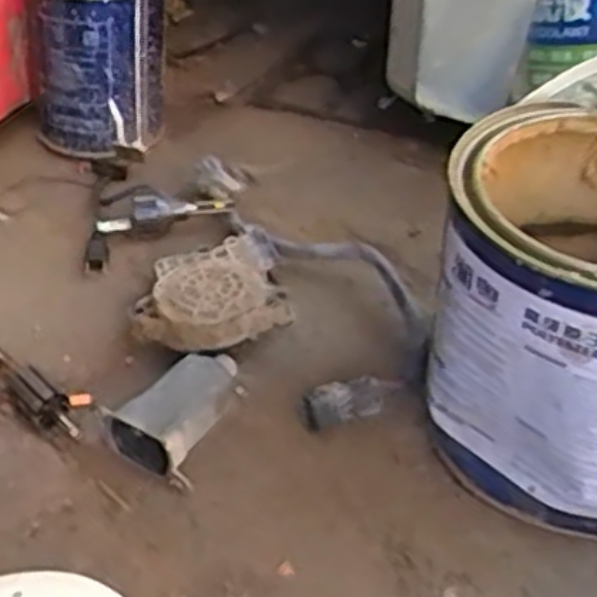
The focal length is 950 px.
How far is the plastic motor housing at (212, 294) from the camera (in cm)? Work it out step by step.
Endpoints: (132, 334), (280, 287)
Actual span ≈ 9.3 cm
Apparent span = √((280 − 132)² + (334 − 287)²) = 155 px
Distance from the camera = focal length × actual span / apparent span = 950 × 9.3 / 155 = 57.0 cm
